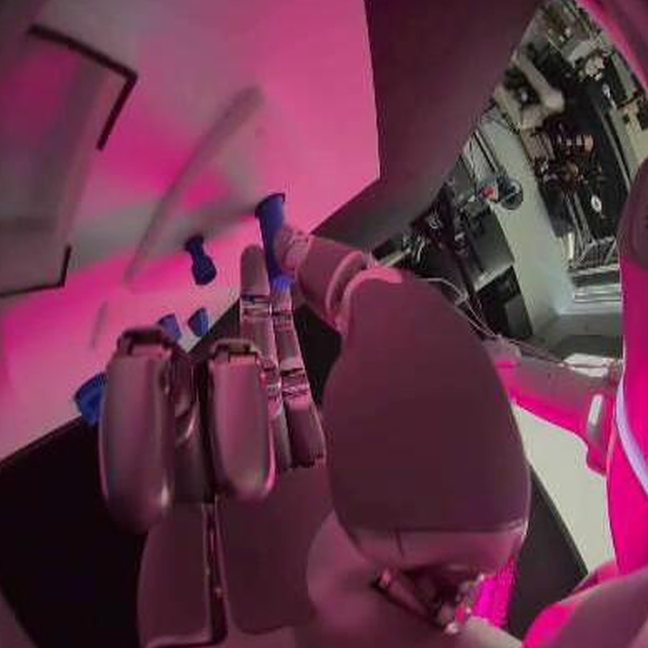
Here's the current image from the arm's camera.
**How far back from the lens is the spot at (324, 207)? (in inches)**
about 7.9 in

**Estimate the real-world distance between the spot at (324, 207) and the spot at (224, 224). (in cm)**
about 10.6 cm

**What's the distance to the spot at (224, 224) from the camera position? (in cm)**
about 12.3 cm

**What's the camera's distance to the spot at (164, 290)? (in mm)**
about 132 mm

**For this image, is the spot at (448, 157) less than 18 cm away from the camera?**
no

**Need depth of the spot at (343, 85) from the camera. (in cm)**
about 8.9 cm

